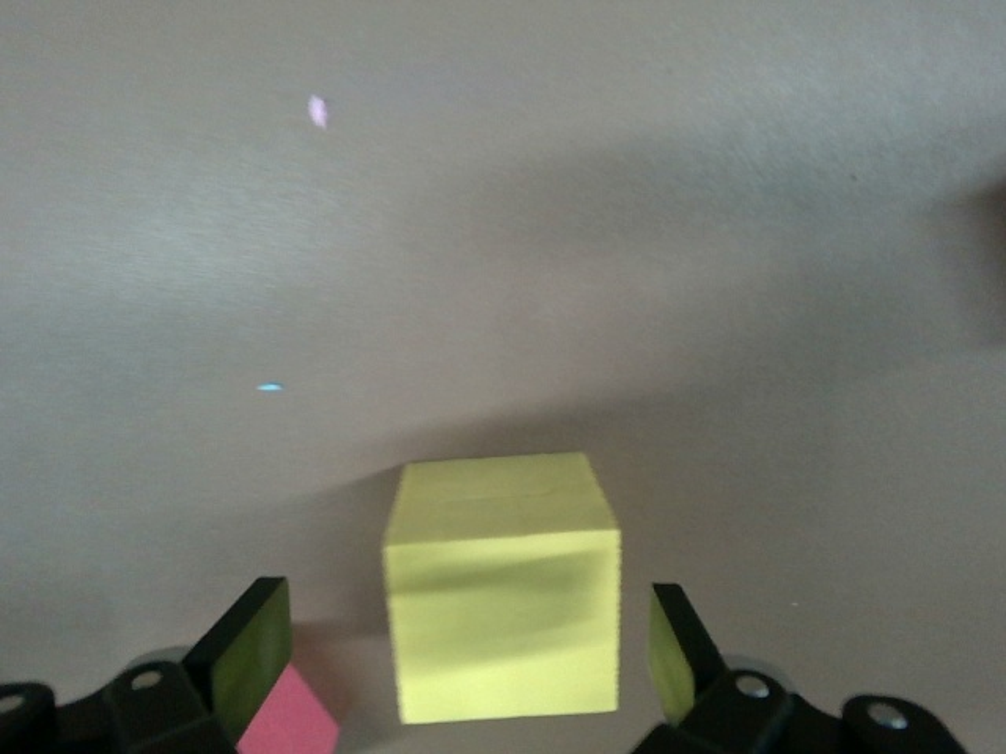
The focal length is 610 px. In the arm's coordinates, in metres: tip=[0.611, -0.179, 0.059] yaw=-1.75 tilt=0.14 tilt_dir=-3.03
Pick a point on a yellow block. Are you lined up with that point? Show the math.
Yellow block: at (499, 586)
Where the gripper would land: (469, 606)
Error right in the image ≈ 0.008 m
Error up in the image ≈ 0.006 m
Image right, in the arm's axes = (cos(yaw), sin(yaw)) = (cos(-1.75), sin(-1.75)) = (-0.178, -0.984)
Image up, in the arm's axes = (-sin(yaw), cos(yaw)) = (0.984, -0.178)
Move = error right × image right + error up × image up = 0.008 × (-0.178, -0.984) + 0.006 × (0.984, -0.178) = (0.004, -0.009) m
Goal = tip + move = (0.611, -0.179) + (0.004, -0.009) = (0.615, -0.188) m
Length of the move = √(0.004² + (-0.009)²) = 0.010 m
Lined up (within 0.02 m)? 0.010 < 0.02, so yes
